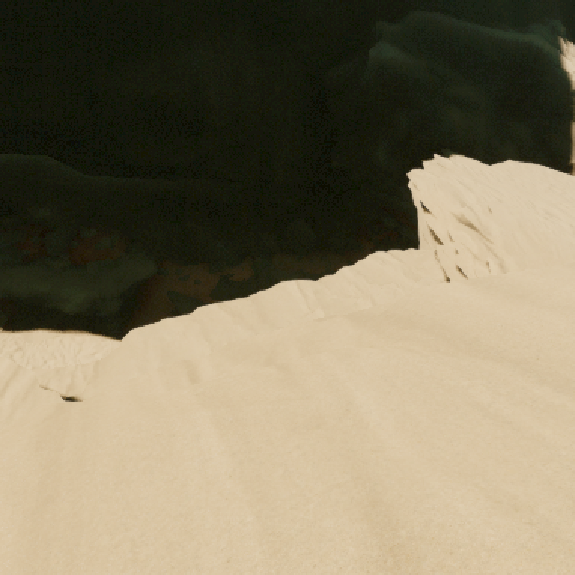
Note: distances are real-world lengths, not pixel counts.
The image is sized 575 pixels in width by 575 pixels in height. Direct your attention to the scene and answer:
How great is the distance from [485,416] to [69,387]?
10668 mm

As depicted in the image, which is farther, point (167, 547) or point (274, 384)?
point (274, 384)

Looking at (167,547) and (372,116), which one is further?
(372,116)

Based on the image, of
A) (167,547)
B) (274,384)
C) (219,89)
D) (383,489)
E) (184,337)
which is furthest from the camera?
(219,89)

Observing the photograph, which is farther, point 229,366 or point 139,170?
point 139,170

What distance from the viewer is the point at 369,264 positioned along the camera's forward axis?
15469 millimetres

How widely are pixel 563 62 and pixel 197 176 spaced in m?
21.8

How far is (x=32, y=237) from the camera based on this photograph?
74.2 ft

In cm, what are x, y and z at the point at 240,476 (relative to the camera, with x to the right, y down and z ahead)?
(-25, 106, 285)

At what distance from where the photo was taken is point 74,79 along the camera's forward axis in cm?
1839

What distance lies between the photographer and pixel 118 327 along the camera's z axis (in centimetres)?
2148

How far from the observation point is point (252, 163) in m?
22.5

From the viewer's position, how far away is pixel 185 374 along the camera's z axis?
605 centimetres

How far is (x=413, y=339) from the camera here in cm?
384

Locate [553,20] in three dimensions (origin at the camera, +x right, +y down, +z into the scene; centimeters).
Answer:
(1657, -1670, 2724)

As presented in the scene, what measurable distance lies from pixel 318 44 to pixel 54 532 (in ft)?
83.4

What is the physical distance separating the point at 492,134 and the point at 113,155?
1800cm

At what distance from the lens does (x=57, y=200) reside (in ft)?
75.3

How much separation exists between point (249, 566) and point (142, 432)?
1.50 m

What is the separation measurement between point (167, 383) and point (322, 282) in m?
9.28

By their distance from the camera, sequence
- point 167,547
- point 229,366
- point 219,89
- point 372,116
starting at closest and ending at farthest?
point 167,547 < point 229,366 < point 219,89 < point 372,116

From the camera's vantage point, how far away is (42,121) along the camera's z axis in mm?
18116

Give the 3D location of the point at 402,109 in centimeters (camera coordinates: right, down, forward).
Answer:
(530, -817, 2110)
